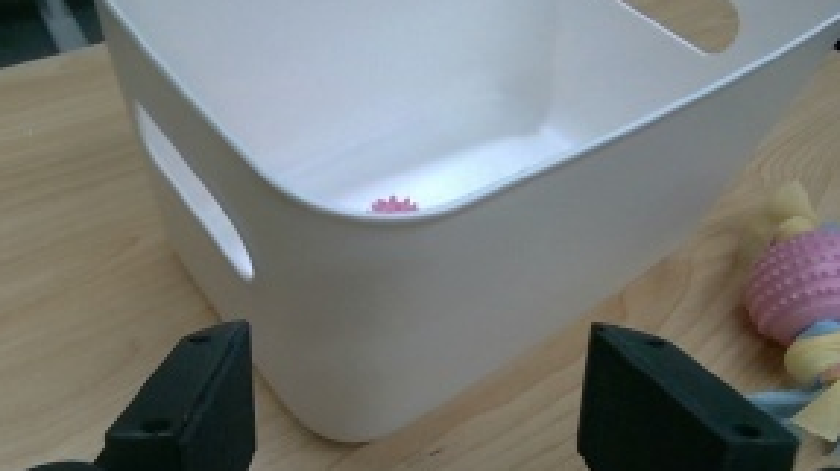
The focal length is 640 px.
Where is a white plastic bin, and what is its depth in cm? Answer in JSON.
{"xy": [501, 103], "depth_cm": 39.5}
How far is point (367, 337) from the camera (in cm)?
19.1
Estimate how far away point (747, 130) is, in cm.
23.7
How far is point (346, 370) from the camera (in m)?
0.209
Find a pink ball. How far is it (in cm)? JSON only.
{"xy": [820, 279], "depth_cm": 27.9}
